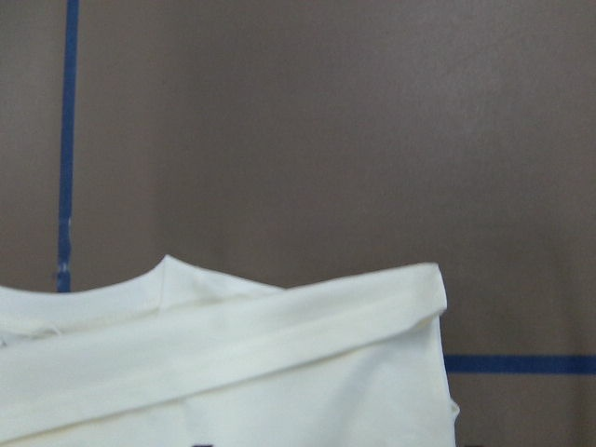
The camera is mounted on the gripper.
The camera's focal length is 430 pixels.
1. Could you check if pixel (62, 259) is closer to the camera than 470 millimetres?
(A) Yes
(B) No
(A)
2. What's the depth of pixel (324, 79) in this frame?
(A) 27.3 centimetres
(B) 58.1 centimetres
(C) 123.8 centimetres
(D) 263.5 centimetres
(A)
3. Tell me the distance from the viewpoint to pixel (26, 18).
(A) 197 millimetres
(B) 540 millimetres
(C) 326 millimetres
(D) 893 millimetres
(C)
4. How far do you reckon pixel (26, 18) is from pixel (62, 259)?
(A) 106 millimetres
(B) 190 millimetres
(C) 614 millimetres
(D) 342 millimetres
(B)
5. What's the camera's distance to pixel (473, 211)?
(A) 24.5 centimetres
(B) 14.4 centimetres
(A)
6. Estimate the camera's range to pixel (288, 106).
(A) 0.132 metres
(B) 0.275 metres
(B)
